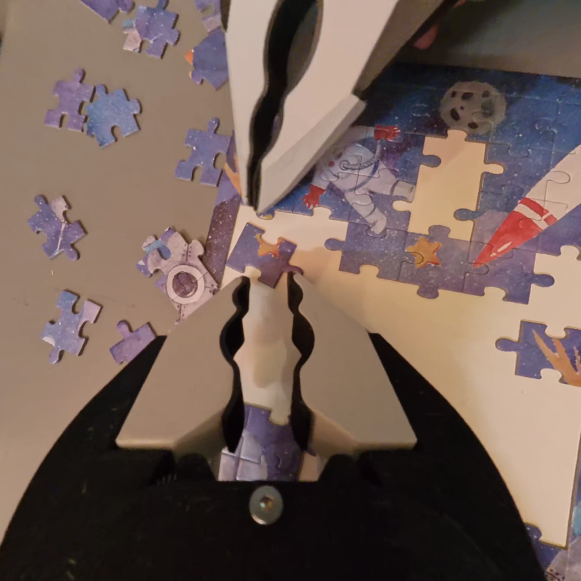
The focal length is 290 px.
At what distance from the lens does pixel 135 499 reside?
1.83 inches

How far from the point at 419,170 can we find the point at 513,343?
4.02 inches

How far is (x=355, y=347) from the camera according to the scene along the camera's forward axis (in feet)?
0.303

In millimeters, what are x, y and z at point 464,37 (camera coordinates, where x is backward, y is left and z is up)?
(-179, -96, 141)

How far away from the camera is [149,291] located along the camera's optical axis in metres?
0.162

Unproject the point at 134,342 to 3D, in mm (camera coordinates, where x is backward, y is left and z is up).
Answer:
(-156, 91, -31)

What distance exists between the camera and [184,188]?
0.172 metres

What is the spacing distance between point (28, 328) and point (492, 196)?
27.4cm

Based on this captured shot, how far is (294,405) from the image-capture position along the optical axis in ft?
0.260

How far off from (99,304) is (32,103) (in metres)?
0.144

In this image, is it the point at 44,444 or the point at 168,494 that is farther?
the point at 44,444

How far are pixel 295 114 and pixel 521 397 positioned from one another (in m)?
0.166

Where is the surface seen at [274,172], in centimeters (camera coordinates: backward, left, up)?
(-12.9, 0.8, 5.1)

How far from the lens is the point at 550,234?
159 mm

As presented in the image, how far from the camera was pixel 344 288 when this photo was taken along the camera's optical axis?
0.158 meters

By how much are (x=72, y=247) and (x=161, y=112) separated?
3.94 inches

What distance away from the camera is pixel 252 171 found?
0.135m

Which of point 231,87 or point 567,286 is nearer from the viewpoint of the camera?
point 231,87

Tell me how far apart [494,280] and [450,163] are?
6.8cm

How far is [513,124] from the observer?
0.170m

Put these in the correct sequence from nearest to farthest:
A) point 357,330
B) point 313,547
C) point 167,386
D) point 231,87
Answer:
point 313,547
point 167,386
point 357,330
point 231,87

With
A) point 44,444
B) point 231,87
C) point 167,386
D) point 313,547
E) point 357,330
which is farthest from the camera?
point 44,444

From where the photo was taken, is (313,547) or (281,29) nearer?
(313,547)
